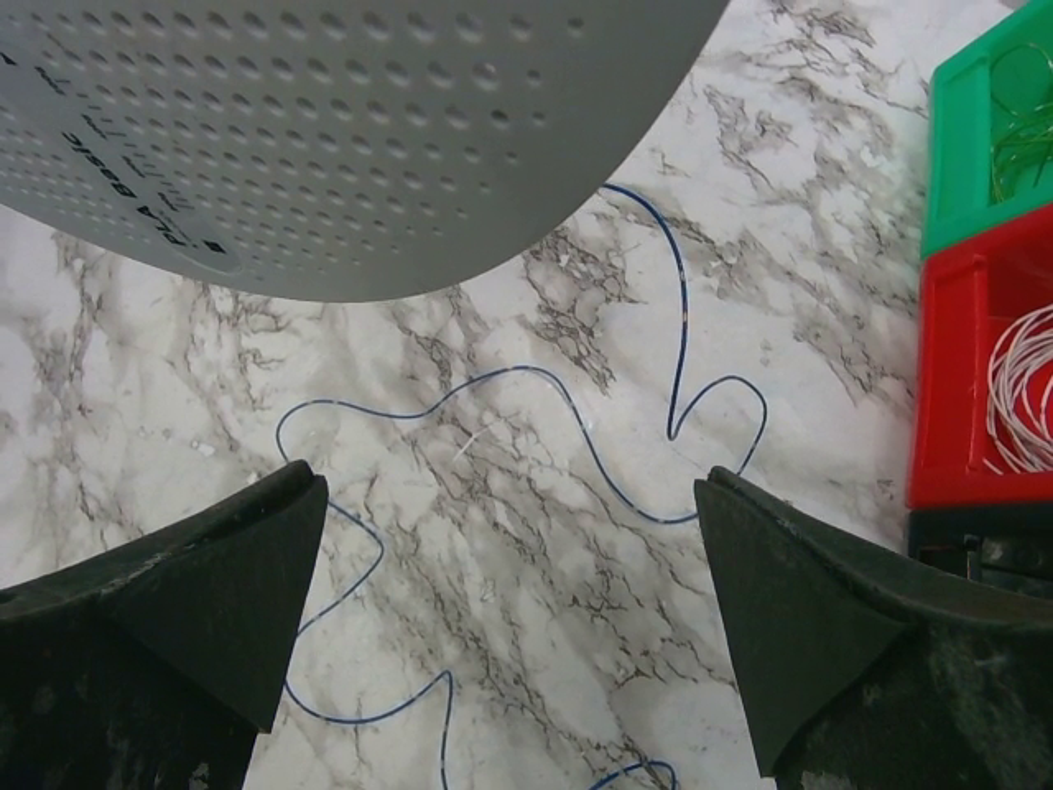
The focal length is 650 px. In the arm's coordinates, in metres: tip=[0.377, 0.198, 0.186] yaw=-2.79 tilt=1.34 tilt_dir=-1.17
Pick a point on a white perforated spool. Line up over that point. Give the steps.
White perforated spool: pixel (308, 148)
Where the gripper would land: (600, 602)
Offset right in the picture: about 0.002 m
Offset up in the picture: about 0.008 m
Picture right, in the arm's axes = (cos(yaw), sin(yaw)) = (cos(-2.79), sin(-2.79)) = (-0.939, -0.344)
Picture up, in the arm's axes = (-sin(yaw), cos(yaw)) = (0.344, -0.939)
Move = offset right * picture right + offset up * picture up = 0.002 * (-0.939, -0.344) + 0.008 * (0.344, -0.939) = (0.001, -0.008) m
Target = tip + move = (0.377, 0.198) + (0.001, -0.008) = (0.378, 0.190) m
Distance to move = sqrt(0.001^2 + (-0.008)^2) = 0.008 m
Lined up to begin with (within 0.02 m)? 0.008 < 0.02, so yes
